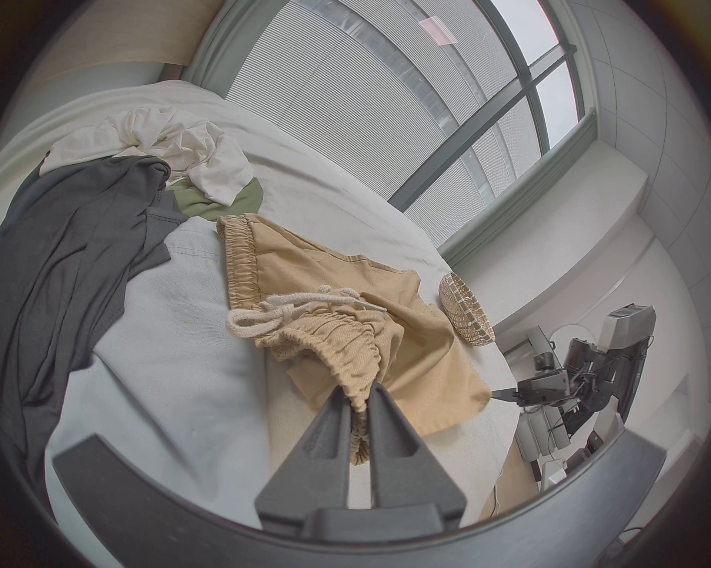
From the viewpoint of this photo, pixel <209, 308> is 0.136 m away.
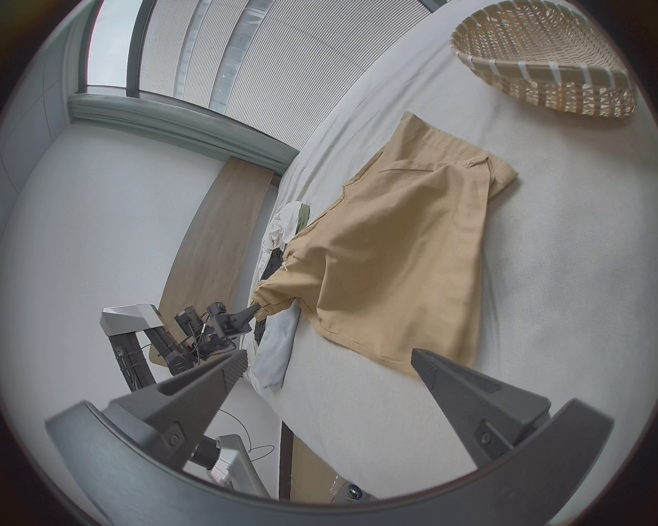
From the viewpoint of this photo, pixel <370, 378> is 0.199 m away.
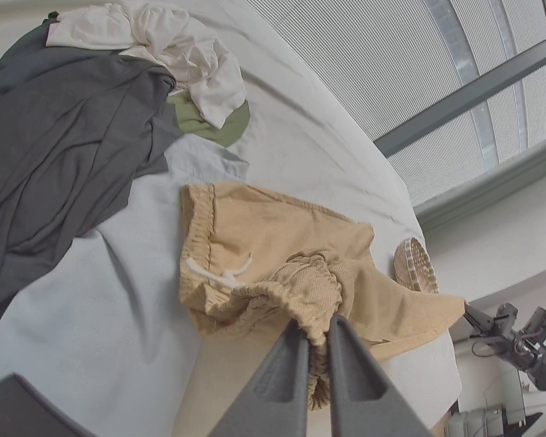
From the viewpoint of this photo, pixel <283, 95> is 0.535 m away.
